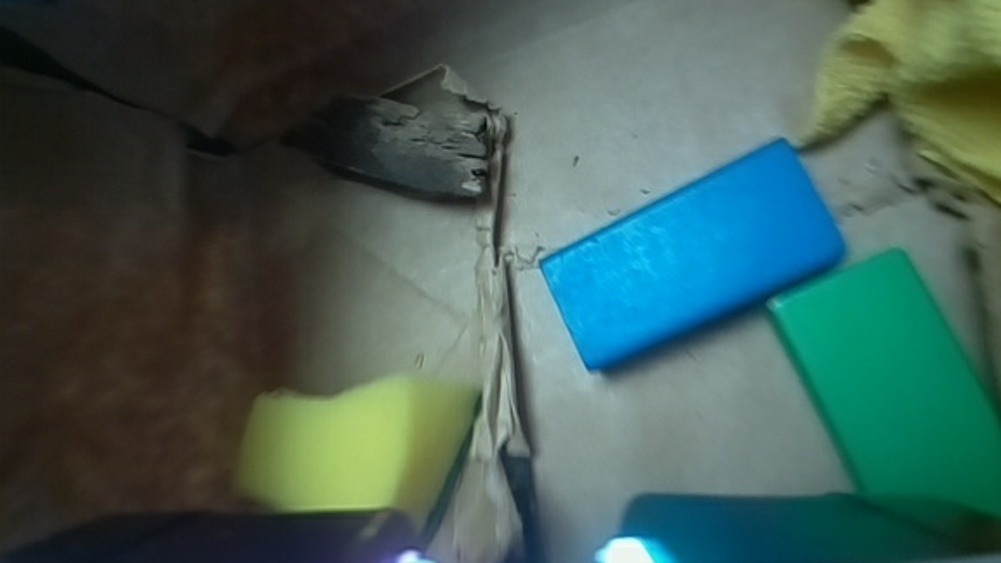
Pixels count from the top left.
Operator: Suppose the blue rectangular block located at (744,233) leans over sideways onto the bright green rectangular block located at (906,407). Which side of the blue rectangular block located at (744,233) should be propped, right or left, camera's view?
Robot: right
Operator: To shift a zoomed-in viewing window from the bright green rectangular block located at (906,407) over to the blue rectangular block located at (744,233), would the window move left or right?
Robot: left
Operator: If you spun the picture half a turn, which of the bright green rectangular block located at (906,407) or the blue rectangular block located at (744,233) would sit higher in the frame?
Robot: the bright green rectangular block
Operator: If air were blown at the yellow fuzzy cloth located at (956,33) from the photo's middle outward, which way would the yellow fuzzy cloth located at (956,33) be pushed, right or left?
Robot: right
